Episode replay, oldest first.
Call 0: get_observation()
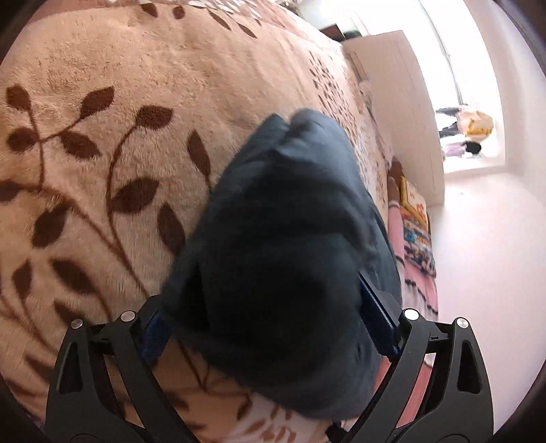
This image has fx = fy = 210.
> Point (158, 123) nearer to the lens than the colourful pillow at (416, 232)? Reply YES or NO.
YES
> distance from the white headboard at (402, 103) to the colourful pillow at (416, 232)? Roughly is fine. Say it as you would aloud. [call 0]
one hundred nine centimetres
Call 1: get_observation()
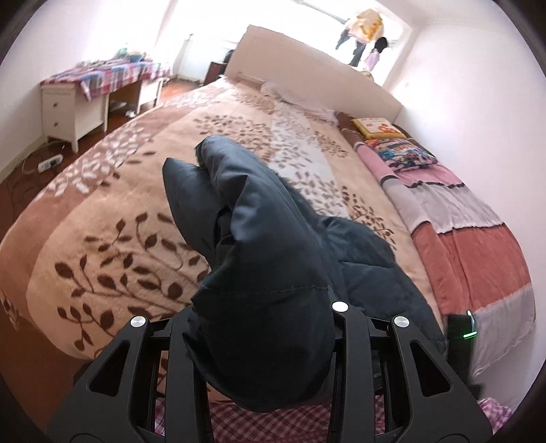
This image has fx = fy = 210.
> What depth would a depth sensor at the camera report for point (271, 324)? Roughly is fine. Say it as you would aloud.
six centimetres
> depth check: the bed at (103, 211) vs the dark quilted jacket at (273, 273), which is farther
the bed
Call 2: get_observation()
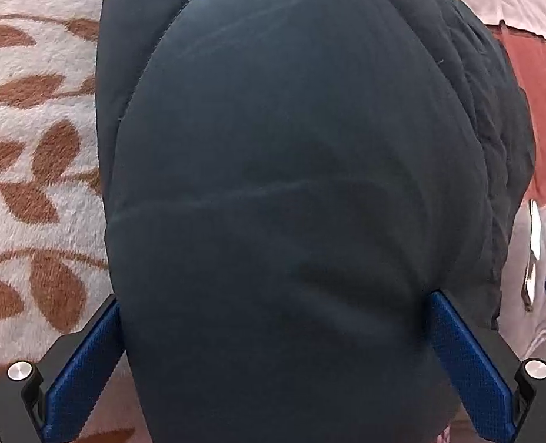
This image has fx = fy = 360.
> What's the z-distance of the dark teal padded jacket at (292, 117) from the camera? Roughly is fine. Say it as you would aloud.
nine centimetres
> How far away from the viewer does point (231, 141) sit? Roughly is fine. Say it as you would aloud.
nine centimetres
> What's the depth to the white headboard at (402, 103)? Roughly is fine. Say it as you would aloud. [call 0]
one hundred twenty-six centimetres
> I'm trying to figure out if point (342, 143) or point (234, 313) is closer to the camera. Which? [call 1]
point (234, 313)
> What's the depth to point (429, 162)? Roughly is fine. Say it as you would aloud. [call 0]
one hundred forty-eight centimetres
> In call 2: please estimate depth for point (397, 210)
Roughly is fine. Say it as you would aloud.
ten centimetres
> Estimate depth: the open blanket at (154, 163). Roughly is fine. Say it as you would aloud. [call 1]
thirty-nine centimetres
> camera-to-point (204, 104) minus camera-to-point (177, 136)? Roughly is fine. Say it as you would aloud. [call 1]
twenty-seven centimetres
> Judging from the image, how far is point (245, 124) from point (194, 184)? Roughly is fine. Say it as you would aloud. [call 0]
eight centimetres
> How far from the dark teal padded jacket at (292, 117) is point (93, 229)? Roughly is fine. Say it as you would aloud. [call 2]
nine centimetres
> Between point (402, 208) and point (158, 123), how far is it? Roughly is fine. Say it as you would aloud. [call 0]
one hundred forty-one centimetres
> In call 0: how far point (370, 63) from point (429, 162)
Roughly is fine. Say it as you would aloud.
one hundred three centimetres
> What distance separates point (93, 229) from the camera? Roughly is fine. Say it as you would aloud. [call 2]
thirteen centimetres
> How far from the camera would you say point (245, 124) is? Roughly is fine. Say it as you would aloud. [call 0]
sixteen centimetres
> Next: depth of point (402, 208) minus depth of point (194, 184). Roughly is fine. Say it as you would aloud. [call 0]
one hundred four centimetres
